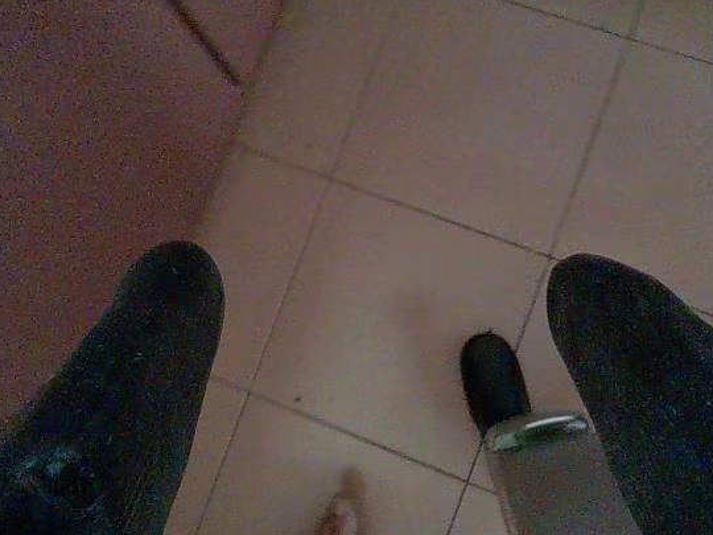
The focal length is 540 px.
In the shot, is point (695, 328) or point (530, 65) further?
point (530, 65)

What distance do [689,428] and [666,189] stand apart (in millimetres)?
690

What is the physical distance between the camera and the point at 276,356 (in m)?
0.69

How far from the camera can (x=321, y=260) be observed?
69.6 cm

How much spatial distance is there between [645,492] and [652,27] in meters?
0.76

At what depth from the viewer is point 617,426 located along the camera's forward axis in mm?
79

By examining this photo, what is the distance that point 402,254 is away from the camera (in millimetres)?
686

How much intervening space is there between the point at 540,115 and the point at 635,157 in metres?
0.13

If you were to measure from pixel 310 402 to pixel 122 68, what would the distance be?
1.440 ft

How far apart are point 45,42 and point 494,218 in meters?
0.51

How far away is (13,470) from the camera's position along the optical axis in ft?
0.18

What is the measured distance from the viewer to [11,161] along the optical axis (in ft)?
1.19

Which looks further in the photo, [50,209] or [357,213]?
[357,213]

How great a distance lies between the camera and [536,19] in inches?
26.81

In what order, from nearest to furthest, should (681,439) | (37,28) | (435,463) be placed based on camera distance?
(681,439)
(37,28)
(435,463)

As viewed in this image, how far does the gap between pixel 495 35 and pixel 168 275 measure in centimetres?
70.7

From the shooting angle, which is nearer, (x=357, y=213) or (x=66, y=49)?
(x=66, y=49)

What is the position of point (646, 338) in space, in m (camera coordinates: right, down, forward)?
(0.041, 0.010, 0.074)

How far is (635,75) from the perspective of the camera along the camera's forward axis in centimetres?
66.3

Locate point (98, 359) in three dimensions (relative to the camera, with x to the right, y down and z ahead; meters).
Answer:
(-0.032, 0.011, 0.066)

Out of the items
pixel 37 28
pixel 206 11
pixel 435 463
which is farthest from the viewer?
pixel 435 463

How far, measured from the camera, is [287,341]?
2.276ft

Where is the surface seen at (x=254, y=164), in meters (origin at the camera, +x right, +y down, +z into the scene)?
(-0.138, -0.139, 0.719)
